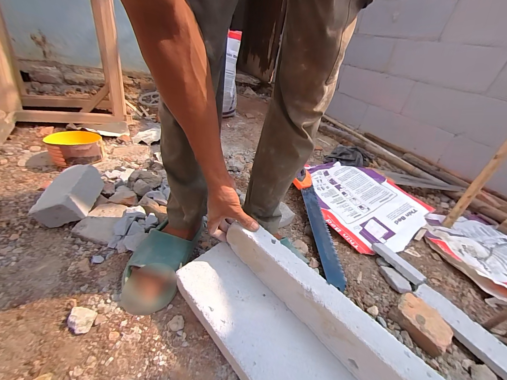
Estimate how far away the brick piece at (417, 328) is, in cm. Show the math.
Edges: (398, 299), (448, 347)
Actual span ≈ 15.4 cm
Span in pixels = √((448 − 398)² + (347 − 299)²) = 69 px
Focal length ≈ 230 px
Distance = focal length × actual span / span in pixels = 230 × 15.4 / 69 = 51.3 cm
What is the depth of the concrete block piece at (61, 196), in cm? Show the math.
Edges: (92, 165), (45, 226)
Actual span ≈ 22.5 cm
Span in pixels = √((92 − 45)² + (226 − 165)²) = 77 px
Distance = focal length × actual span / span in pixels = 230 × 22.5 / 77 = 67.2 cm
